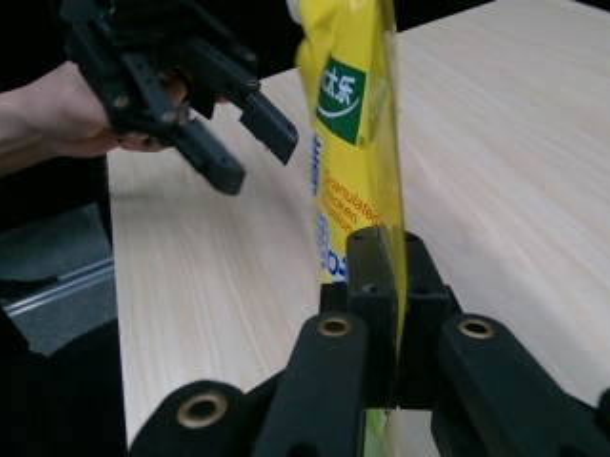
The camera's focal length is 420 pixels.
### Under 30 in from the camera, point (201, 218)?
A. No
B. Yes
B. Yes

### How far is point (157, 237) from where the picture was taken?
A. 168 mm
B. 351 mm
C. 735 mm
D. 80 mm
B. 351 mm

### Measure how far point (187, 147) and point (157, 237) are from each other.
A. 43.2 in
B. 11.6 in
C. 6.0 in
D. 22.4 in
C. 6.0 in

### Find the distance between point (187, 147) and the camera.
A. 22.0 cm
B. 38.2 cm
A. 22.0 cm

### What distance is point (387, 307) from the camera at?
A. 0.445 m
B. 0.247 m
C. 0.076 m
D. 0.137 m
C. 0.076 m

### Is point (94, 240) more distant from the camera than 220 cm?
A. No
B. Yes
A. No

